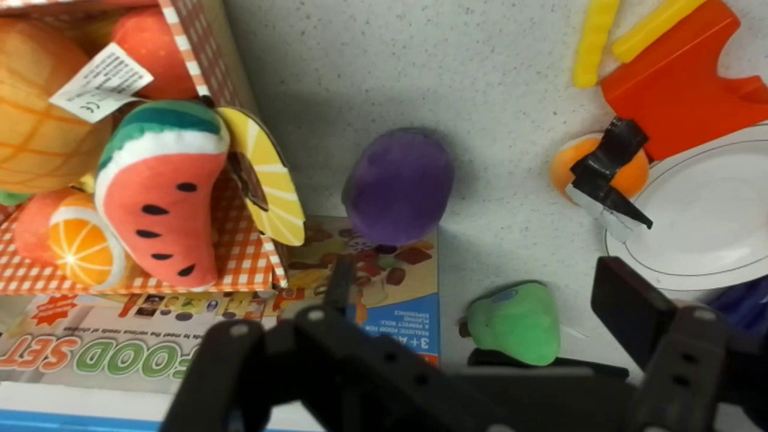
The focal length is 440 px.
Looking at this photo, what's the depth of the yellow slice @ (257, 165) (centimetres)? 20.0 cm
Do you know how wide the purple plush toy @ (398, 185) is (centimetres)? 6.5 cm
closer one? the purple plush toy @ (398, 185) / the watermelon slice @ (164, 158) the watermelon slice
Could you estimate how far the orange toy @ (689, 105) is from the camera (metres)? 0.248 m
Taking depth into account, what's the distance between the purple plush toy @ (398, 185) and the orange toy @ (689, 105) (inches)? 6.7 in
